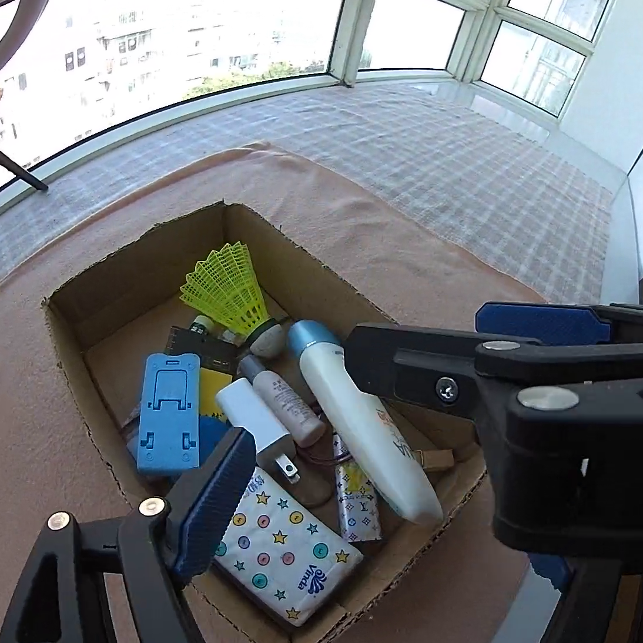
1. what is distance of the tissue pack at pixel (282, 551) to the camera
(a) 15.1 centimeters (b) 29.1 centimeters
a
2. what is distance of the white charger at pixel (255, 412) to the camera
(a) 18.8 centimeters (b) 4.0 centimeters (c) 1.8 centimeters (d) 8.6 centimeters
a
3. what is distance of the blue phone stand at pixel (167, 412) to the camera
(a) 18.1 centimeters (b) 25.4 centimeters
a
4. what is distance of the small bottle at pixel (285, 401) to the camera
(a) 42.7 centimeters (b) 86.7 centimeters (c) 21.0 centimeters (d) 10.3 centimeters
c
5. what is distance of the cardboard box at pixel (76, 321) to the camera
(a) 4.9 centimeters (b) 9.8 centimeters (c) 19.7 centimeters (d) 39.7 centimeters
c
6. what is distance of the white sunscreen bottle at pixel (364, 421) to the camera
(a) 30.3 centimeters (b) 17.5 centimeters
b
